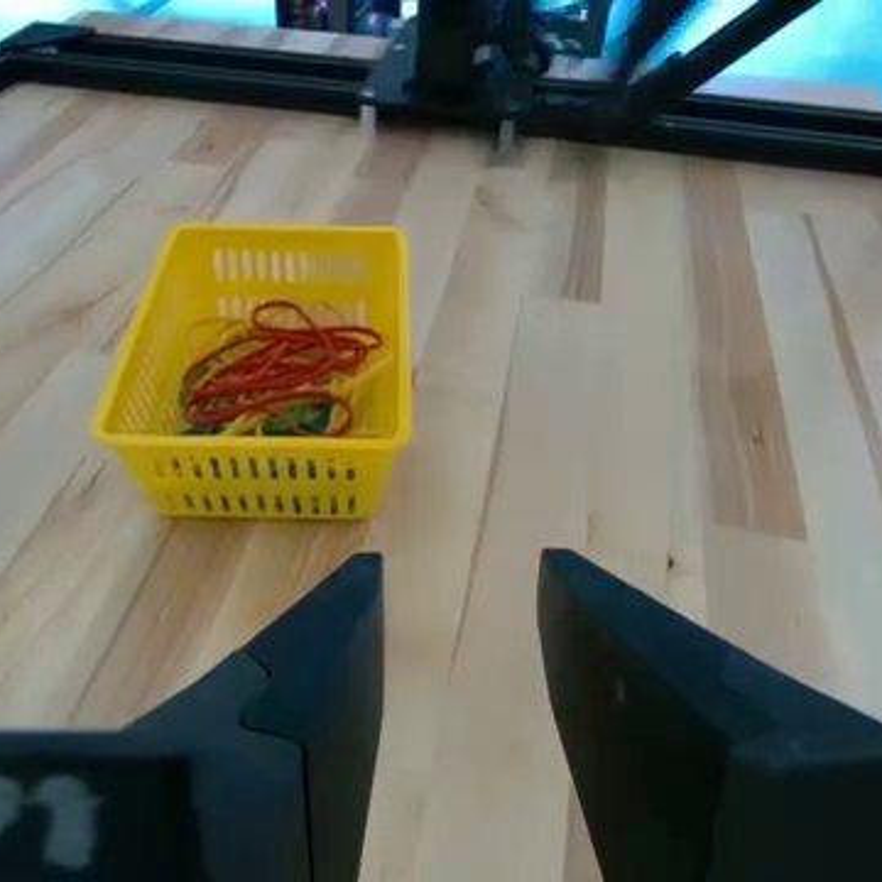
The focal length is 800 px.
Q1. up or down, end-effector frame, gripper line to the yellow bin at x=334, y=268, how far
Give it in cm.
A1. 0.6cm up.

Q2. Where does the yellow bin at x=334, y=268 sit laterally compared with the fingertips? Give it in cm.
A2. 4.2cm left.

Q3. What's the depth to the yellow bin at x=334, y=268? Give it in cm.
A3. 39.2cm.

